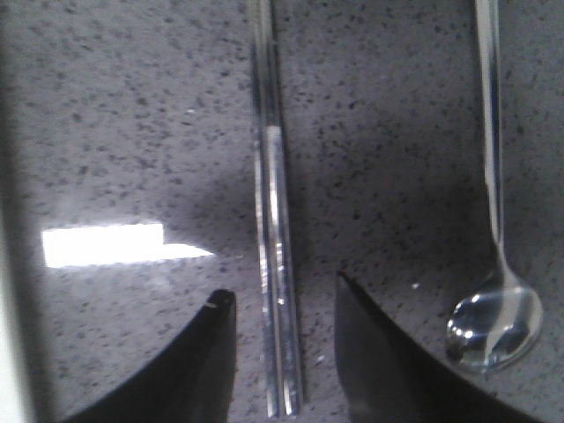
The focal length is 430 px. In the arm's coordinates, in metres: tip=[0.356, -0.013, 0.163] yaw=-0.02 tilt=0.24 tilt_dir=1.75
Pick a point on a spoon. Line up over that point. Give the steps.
Spoon: pixel (494, 325)
Going straight down, the gripper lands at: (295, 266)
Error right in the image ≈ 0.078 m
Error up in the image ≈ -0.025 m
Image right, in the arm's axes = (cos(yaw), sin(yaw)) = (cos(-0.02), sin(-0.02)) = (1.000, -0.020)
Image up, in the arm's axes = (-sin(yaw), cos(yaw)) = (0.020, 1.000)
Move = error right × image right + error up × image up = 0.078 × (1.000, -0.020) + (-0.025) × (0.020, 1.000) = (0.077, -0.027) m
Goal = tip + move = (0.356, -0.013) + (0.077, -0.027) = (0.433, -0.040) m
Length of the move = √(0.077² + (-0.027)²) = 0.082 m
Lined up before the move (within 0.02 m)? 0.082 ≥ 0.02, so no
